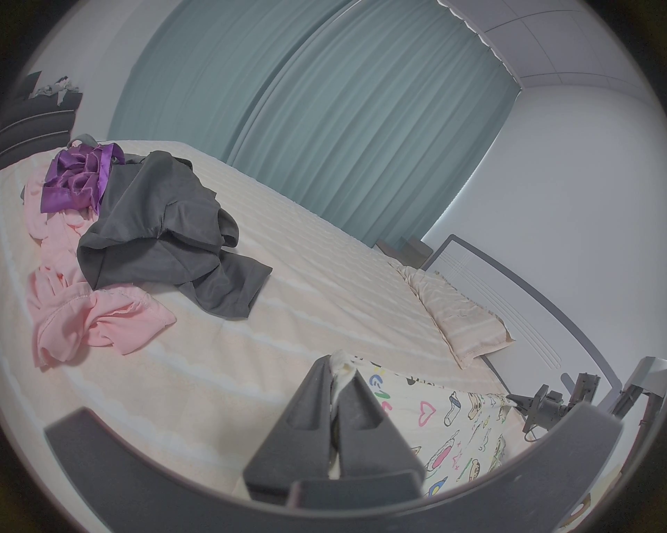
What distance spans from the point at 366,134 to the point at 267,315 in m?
1.403

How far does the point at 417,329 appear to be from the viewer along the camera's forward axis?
1.813 ft

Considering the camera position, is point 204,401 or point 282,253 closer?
point 204,401

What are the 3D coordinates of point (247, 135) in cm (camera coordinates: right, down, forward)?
(-60.8, -94.3, 104.3)

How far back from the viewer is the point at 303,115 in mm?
1028

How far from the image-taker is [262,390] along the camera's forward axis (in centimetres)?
17.0

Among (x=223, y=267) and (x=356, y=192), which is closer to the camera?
(x=223, y=267)

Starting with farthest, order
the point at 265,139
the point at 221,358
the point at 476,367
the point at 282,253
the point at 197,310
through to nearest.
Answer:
the point at 265,139 > the point at 476,367 > the point at 282,253 > the point at 197,310 > the point at 221,358

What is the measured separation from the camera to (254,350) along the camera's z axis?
20.6 cm

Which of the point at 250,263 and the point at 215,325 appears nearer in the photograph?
the point at 215,325

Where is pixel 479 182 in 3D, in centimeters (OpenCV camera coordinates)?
(126.5, -73.1, 119.2)

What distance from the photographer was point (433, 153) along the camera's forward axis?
1224mm

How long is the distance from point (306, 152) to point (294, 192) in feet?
1.001

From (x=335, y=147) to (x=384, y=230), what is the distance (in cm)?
81.2

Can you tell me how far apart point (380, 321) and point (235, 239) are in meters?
0.391

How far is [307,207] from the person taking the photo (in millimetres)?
1363

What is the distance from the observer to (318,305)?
36.1cm

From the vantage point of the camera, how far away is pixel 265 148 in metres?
1.110

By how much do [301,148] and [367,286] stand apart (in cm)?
111.8

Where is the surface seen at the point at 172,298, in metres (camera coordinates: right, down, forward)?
(-0.208, 0.042, 0.184)

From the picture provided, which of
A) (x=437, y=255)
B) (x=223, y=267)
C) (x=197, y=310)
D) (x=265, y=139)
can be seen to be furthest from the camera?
(x=437, y=255)

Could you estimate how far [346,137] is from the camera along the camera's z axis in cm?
113.6

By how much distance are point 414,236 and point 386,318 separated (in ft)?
4.470
